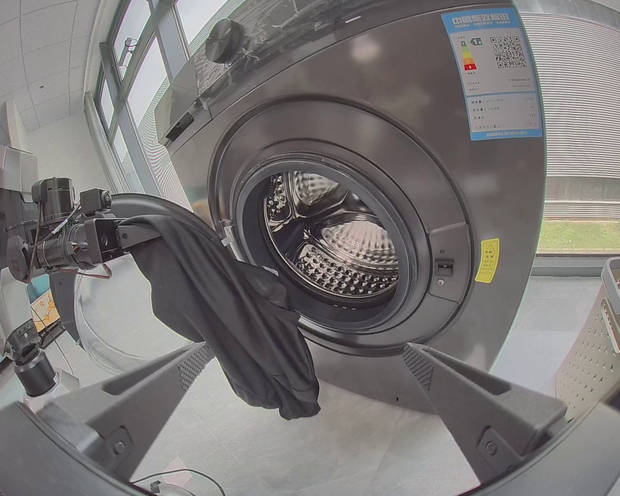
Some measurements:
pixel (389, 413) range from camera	44.6 centimetres
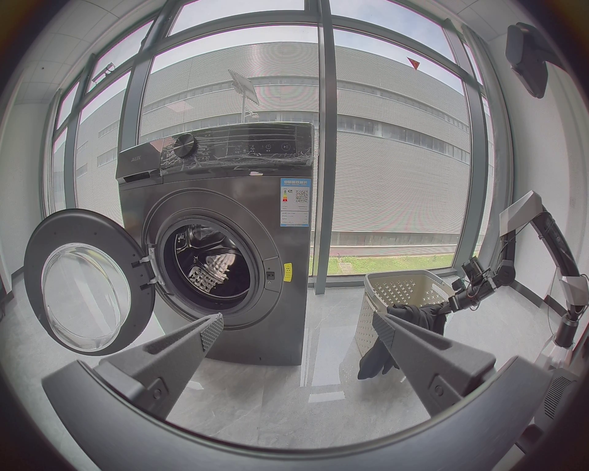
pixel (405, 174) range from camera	92.9 centimetres
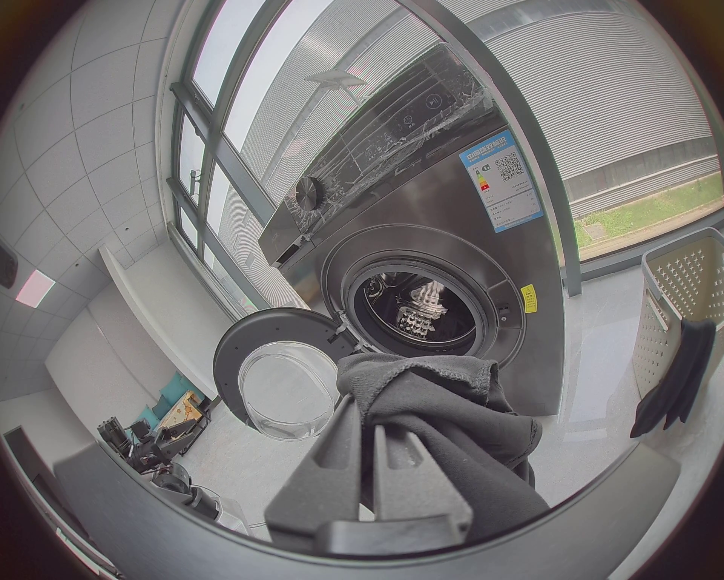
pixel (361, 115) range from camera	20.8 centimetres
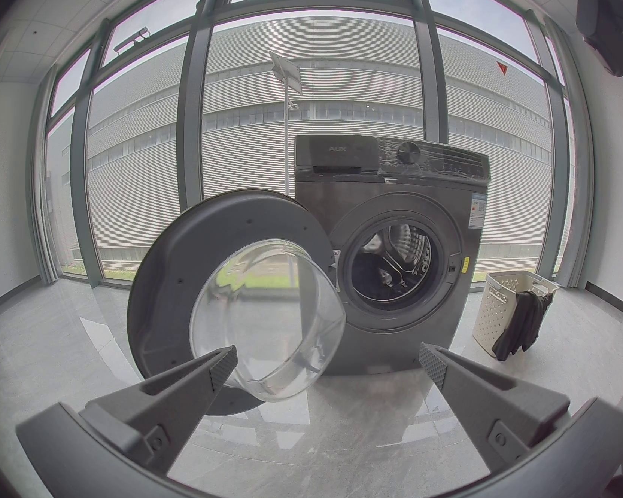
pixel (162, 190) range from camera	107.4 centimetres
